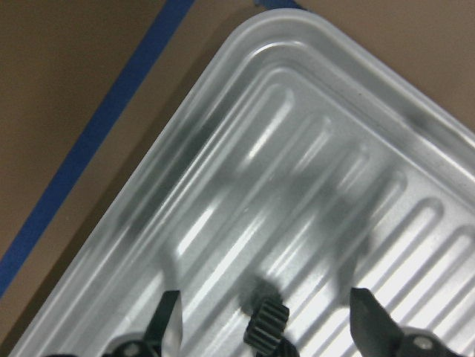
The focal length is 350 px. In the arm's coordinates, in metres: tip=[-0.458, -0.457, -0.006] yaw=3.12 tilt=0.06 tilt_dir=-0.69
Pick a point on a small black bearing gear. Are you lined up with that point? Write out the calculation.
Small black bearing gear: pixel (267, 327)
Where the gripper would land: (264, 303)
Error right in the picture: about 0.001 m
Error up in the picture: about -0.004 m
Picture right, in the arm's axes = (cos(yaw), sin(yaw)) = (cos(3.12), sin(3.12)) = (-1.000, 0.022)
Picture up, in the arm's axes = (-sin(yaw), cos(yaw)) = (-0.022, -1.000)
Move = error right * picture right + error up * picture up = 0.001 * (-1.000, 0.022) + (-0.004) * (-0.022, -1.000) = (-0.001, 0.004) m
New position = tip + move = (-0.458, -0.457) + (-0.001, 0.004) = (-0.459, -0.453) m
Distance to move = sqrt((-0.001)^2 + 0.004^2) = 0.004 m
Lined up (within 0.02 m)? 0.004 < 0.02, so yes
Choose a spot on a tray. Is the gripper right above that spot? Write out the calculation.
Tray: pixel (222, 111)
Where the gripper would land: (264, 303)
Error right in the picture: about -0.017 m
Error up in the picture: about 0.087 m
Picture right, in the arm's axes = (cos(yaw), sin(yaw)) = (cos(3.12), sin(3.12)) = (-1.000, 0.022)
Picture up, in the arm's axes = (-sin(yaw), cos(yaw)) = (-0.022, -1.000)
Move = error right * picture right + error up * picture up = -0.017 * (-1.000, 0.022) + 0.087 * (-0.022, -1.000) = (0.015, -0.087) m
New position = tip + move = (-0.458, -0.457) + (0.015, -0.087) = (-0.443, -0.544) m
Distance to move = sqrt(0.015^2 + (-0.087)^2) = 0.088 m
Lined up (within 0.02 m)? 0.088 >= 0.02, so no
